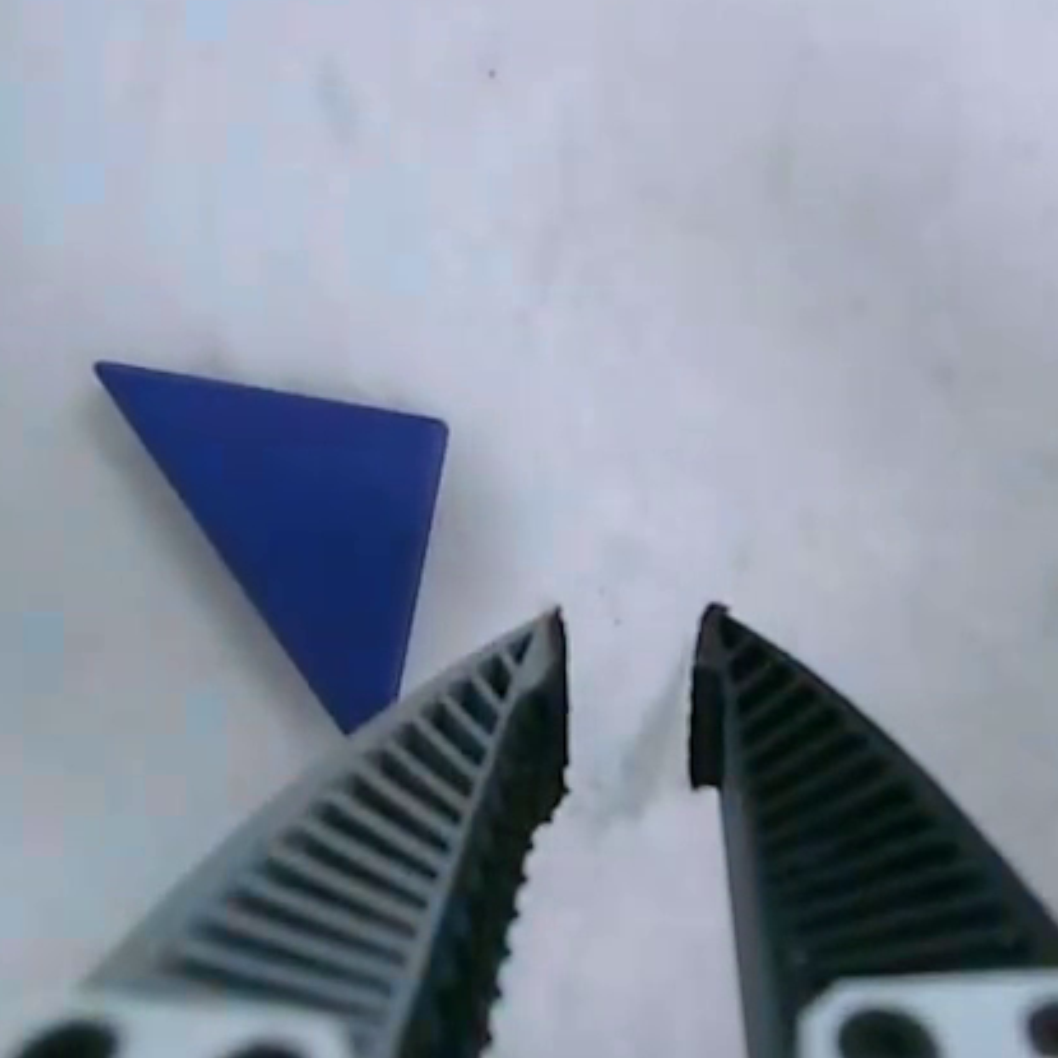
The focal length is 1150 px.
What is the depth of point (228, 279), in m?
0.157
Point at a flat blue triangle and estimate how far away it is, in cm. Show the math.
Position in the image: (302, 516)
Edges: (217, 553), (414, 416)
Size in the image = sqrt((414 - 217)**2 + (553 - 416)**2) = 240 px
Actual size ~ 3.0 cm
Distance from the camera = focal length * actual size / size in the image = 1150 * 3.0 / 240 = 14.4 cm
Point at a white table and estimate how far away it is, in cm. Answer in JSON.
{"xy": [840, 95], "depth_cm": 16.2}
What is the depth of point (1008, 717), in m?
0.157
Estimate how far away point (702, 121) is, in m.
0.161
